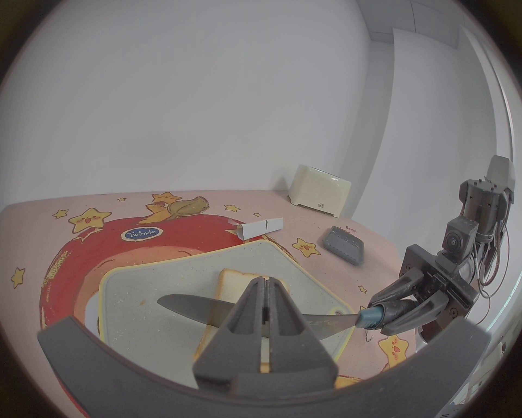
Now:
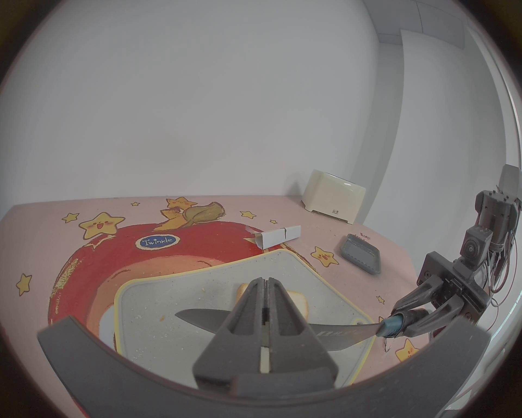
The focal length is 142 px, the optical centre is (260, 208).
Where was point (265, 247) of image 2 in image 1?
[246, 238]
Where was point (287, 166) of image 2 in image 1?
[273, 161]
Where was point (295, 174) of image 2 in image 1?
[281, 169]
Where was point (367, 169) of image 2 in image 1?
[355, 165]
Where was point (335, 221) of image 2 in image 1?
[320, 215]
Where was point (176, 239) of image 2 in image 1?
[159, 231]
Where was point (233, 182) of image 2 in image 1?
[219, 177]
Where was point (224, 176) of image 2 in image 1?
[209, 171]
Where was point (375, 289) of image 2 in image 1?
[358, 279]
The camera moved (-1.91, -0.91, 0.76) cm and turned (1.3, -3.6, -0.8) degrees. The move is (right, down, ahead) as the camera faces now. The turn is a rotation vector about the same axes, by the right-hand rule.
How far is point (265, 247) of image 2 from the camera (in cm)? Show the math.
Same point in image 1: (246, 238)
Lens distortion: small
With the camera's turn undone = (246, 238) rotated by (-1.3, 3.6, 0.8) degrees = (254, 241)
Shift in x = 254 − 265 = -11 px
Pixels from centre = 254 − 260 = -6 px
Depth = (focal length × move right − pixels from centre × move ahead) ÷ shift = (142 × (-1.91) − (-6) × 0.76) ÷ (-11) = (-271.22 − (-4.56)) ÷ (-11) = -266.66 ÷ (-11) = 24.2 cm
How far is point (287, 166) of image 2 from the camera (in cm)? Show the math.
Same point in image 1: (273, 161)
Lens distortion: small
With the camera's turn undone = (273, 161) rotated by (-1.3, 3.6, 0.8) degrees = (283, 164)
Shift in x = 283 − 287 = -4 px, too small to triangulate
Estimated depth ≈ 56.3 cm
